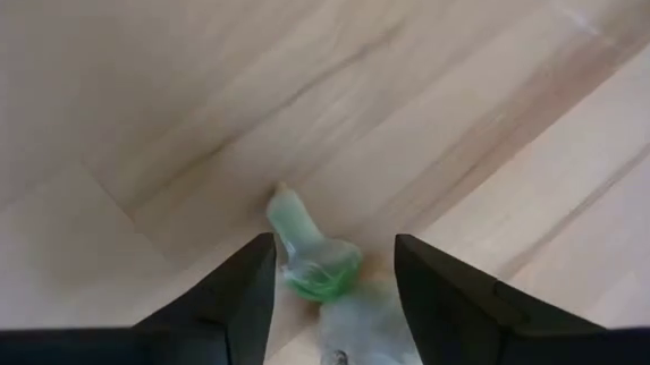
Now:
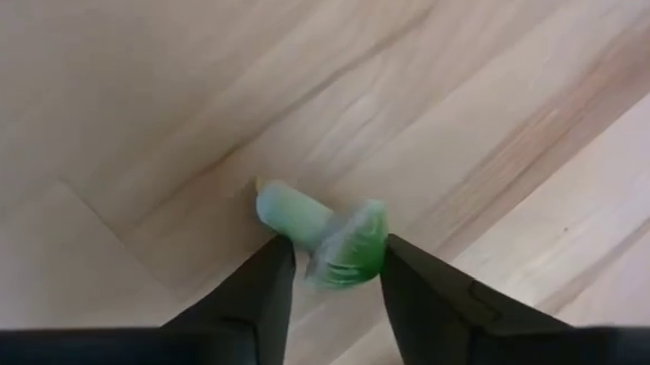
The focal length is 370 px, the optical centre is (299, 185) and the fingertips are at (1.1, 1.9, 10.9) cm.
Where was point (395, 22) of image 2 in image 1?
[368, 37]
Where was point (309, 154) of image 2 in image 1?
[293, 148]
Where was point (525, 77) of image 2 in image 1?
[474, 87]
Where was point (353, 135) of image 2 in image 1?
[330, 132]
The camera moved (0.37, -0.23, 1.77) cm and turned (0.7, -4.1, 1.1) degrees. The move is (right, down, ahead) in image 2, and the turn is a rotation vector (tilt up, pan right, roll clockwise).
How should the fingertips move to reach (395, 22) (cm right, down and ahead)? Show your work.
In image 1: (368, 37)
Lens distortion: small
With the camera's turn undone = (368, 37) rotated by (-0.7, 4.1, -1.1) degrees = (393, 38)
Disparity in y = 38 - 22 = 16 px
Pixels from centre = 38 - 185 = -147 px
Depth = (focal length · move down - pixels from centre · move ahead) / disparity = (370 · (-0.23) - (-147) · 1.77) / 16 = (-85.1 - (-260.19)) / 16 = 175.09 / 16 = 10.9 cm
Right of the camera = (x - centre x) · depth / focal length = (395 - 299) · 10.9 / 370 = 2.8 cm
Down from the camera = (y - centre y) · depth / focal length = (22 - 185) · 10.9 / 370 = -4.8 cm
From the fingertips = (right, down, depth) - fingertips = (2.8, -4.8, 10.9) - (1.1, 1.9, 10.9) = (1.7, -6.7, 0.0) cm
Would closing now pinch that exact spot? no
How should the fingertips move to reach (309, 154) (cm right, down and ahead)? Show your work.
In image 1: (293, 148)
Lens distortion: small
With the camera's turn undone = (293, 148) rotated by (-0.7, 4.1, -1.1) degrees = (319, 152)
Disparity in x = 319 - 309 = 10 px
Pixels from centre = 319 - 299 = 20 px
Depth = (focal length · move right - pixels from centre · move ahead) / disparity = (370 · 0.37 - 20 · 1.77) / 10 = (136.9 - 35.4) / 10 = 101.5 / 10 = 10.2 cm
Right of the camera = (x - centre x) · depth / focal length = (309 - 299) · 10.2 / 370 = 0.3 cm
Down from the camera = (y - centre y) · depth / focal length = (154 - 185) · 10.2 / 370 = -0.9 cm
From the fingertips = (right, down, depth) - fingertips = (0.3, -0.9, 10.2) - (1.1, 1.9, 10.9) = (-0.8, -2.8, -0.7) cm
Would closing now pinch that exact spot? no
